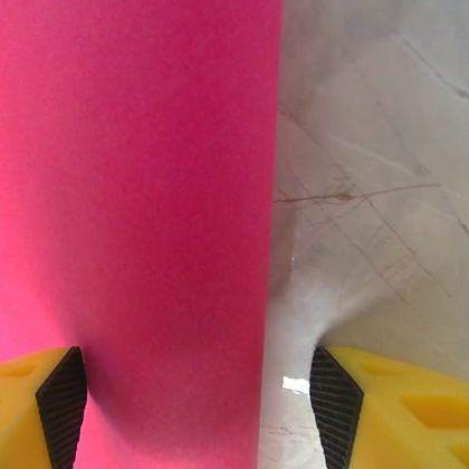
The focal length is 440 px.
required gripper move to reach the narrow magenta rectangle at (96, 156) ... left: 2.0cm / up: 4.3cm / forward: 1.1cm
